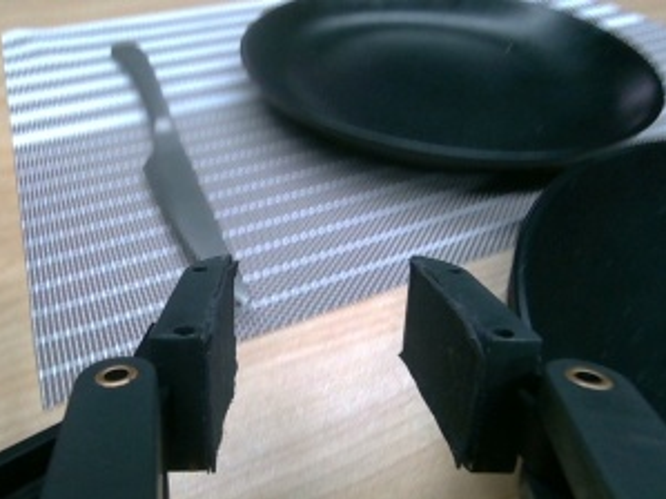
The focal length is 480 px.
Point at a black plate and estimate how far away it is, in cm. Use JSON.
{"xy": [480, 83], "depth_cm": 26.9}
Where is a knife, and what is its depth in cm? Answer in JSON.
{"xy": [174, 186], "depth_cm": 20.5}
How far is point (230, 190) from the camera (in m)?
0.213
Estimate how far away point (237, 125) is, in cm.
25.0
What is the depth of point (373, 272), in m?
0.180
